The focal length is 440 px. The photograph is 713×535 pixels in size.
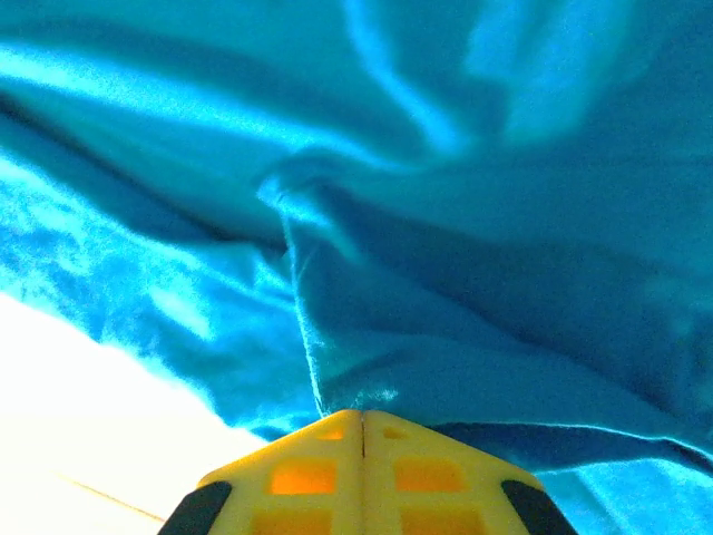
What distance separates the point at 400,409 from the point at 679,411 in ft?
0.29

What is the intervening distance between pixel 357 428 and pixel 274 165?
0.08 m

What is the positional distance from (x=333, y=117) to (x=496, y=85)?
4.3 centimetres

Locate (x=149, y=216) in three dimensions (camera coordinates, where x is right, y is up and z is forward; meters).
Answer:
(-0.070, 0.019, 0.146)

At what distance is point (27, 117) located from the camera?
15.6cm

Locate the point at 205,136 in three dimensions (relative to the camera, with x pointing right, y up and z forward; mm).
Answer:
(-47, 42, 133)

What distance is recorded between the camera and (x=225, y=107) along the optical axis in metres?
0.13

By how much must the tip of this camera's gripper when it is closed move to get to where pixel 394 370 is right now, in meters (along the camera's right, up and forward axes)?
(0.008, 0.011, 0.013)

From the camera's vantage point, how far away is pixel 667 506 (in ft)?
0.45

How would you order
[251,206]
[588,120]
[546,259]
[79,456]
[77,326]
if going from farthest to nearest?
1. [79,456]
2. [77,326]
3. [251,206]
4. [546,259]
5. [588,120]

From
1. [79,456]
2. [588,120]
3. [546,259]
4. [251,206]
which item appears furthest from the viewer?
[79,456]

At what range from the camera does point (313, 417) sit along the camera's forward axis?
169 millimetres

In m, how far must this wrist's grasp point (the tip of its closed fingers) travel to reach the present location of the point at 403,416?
0.01

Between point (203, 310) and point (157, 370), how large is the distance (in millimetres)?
40

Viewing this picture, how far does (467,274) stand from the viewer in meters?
0.13

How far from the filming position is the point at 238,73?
12.6cm

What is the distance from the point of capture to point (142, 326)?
186 mm

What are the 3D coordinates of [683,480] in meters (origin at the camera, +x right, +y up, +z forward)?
(0.098, -0.063, 0.130)

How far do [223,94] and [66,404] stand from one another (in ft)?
0.68

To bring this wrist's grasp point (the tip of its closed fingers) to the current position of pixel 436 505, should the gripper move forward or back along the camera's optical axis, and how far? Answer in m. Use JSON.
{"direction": "back", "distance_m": 0.035}

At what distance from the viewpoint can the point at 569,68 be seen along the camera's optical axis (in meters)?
0.10

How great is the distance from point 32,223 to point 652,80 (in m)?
0.22

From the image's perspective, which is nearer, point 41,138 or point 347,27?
point 347,27

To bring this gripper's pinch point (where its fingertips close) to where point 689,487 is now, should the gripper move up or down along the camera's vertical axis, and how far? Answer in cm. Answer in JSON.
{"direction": "down", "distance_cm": 3.1}

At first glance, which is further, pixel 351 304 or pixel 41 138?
pixel 41 138

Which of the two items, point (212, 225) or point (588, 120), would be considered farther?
point (212, 225)

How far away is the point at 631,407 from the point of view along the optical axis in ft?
0.37
